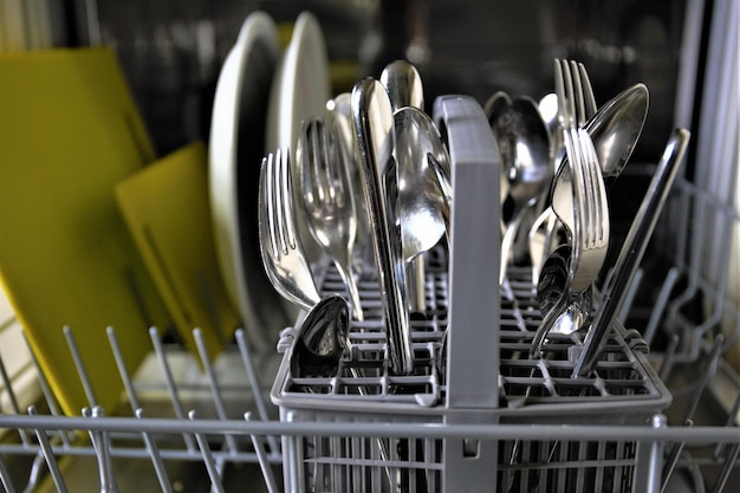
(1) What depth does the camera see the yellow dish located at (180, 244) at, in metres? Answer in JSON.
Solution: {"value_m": 0.741}
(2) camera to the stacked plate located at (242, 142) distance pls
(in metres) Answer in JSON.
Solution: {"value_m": 0.764}
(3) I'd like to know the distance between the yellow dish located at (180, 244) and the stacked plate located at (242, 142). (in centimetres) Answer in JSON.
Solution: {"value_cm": 8.3}
